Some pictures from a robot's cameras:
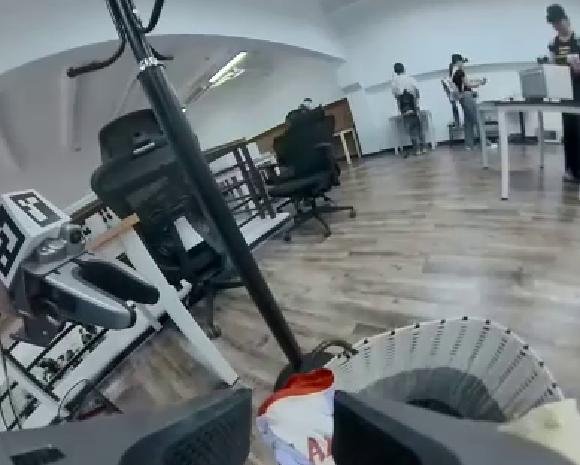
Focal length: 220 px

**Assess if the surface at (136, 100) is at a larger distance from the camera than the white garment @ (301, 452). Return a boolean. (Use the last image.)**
True

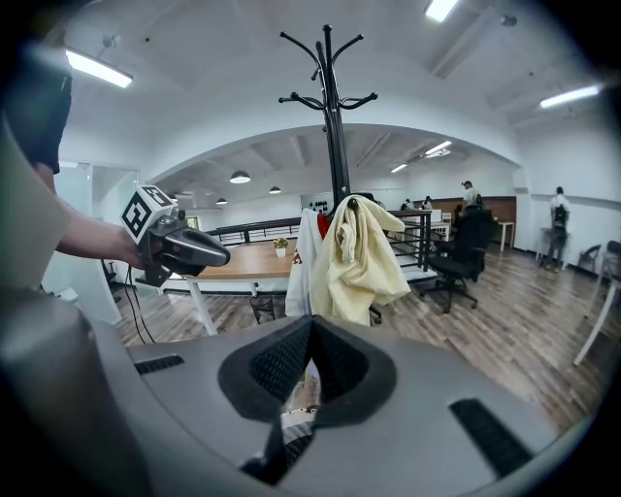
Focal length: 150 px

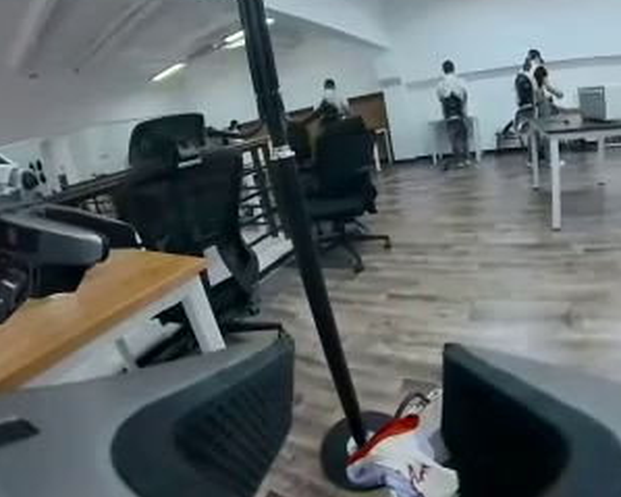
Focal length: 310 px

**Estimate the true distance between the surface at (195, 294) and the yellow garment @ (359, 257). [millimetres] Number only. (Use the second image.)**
1125

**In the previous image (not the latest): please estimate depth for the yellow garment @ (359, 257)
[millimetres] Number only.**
284

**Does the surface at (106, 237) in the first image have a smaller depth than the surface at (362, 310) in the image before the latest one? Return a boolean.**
False

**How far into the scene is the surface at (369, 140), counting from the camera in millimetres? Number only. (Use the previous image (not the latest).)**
4039

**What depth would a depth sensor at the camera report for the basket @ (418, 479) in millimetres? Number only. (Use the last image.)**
528

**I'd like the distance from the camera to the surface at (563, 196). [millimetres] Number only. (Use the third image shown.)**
2320

